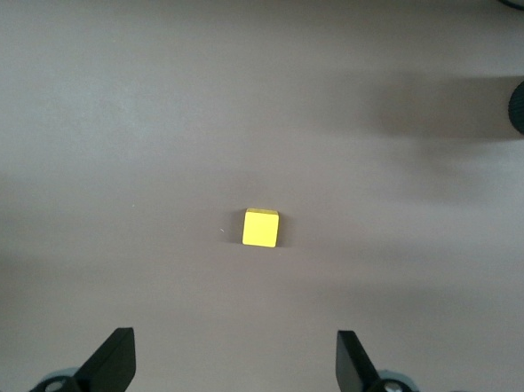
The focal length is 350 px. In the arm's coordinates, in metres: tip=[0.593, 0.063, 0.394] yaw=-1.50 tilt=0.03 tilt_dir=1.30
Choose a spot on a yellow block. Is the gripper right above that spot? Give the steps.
Yellow block: pixel (262, 222)
Spot straight below the gripper: (257, 229)
Offset right in the picture: about 0.007 m
Offset up in the picture: about 0.012 m
Picture right, in the arm's axes = (cos(yaw), sin(yaw)) = (cos(-1.50), sin(-1.50)) = (0.071, -0.997)
Picture up, in the arm's axes = (-sin(yaw), cos(yaw)) = (0.997, 0.071)
Move = offset right * picture right + offset up * picture up = 0.007 * (0.071, -0.997) + 0.012 * (0.997, 0.071) = (0.012, -0.006) m
Target = tip + move = (0.593, 0.063) + (0.012, -0.006) = (0.605, 0.057) m
Distance to move = sqrt(0.012^2 + (-0.006)^2) = 0.013 m
Lined up (within 0.02 m)? 0.013 < 0.02, so yes
